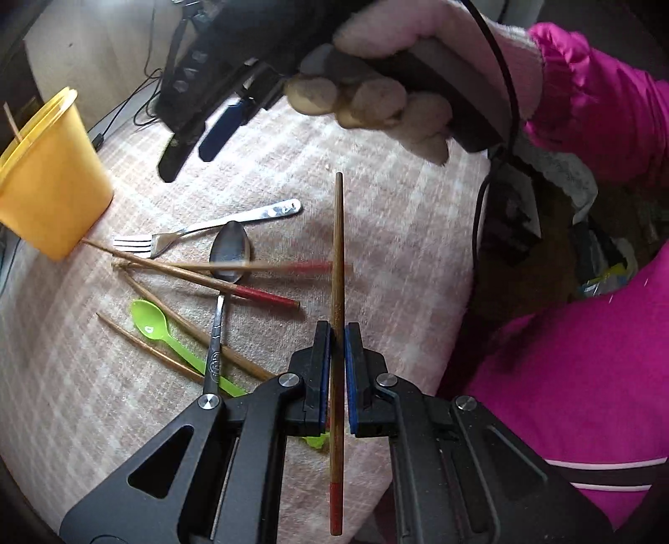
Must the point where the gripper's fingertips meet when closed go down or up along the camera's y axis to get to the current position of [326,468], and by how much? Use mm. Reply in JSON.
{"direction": "down", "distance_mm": 119}

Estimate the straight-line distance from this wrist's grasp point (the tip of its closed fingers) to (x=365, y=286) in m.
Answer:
0.091

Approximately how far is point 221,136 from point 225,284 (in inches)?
4.52

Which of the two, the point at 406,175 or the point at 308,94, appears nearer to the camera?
the point at 308,94

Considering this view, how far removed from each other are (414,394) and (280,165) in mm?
255

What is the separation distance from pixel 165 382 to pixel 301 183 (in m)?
0.226

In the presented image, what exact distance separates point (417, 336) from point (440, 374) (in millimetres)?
40

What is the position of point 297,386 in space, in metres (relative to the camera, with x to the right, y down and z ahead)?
(-0.012, 0.040, 0.078)

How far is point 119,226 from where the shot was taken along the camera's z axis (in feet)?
0.681

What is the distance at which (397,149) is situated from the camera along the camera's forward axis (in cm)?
29.6

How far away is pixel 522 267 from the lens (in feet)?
3.787

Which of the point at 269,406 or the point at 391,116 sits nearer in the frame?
the point at 269,406

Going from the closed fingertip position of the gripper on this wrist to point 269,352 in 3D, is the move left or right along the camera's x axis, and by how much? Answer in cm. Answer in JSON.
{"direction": "left", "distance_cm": 5.0}

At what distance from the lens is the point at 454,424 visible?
62mm

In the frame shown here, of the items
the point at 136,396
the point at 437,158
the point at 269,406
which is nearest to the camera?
the point at 269,406

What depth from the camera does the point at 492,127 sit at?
95 millimetres

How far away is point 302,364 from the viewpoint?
95mm

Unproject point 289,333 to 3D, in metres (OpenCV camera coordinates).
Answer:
(-0.036, 0.052, 0.193)

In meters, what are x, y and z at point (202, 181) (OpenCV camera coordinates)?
(-0.143, -0.091, 0.241)

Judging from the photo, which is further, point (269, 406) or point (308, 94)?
point (308, 94)

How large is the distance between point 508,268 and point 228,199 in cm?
135.7

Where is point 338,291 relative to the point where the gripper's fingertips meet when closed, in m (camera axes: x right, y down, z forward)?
(0.002, -0.022, 0.004)

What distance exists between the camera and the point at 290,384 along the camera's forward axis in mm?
78

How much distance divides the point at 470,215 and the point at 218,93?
0.276 meters

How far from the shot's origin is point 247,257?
212 millimetres

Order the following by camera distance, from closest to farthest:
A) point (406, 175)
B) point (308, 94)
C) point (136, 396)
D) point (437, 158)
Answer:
point (308, 94) < point (437, 158) < point (136, 396) < point (406, 175)

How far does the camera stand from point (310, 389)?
0.259 ft
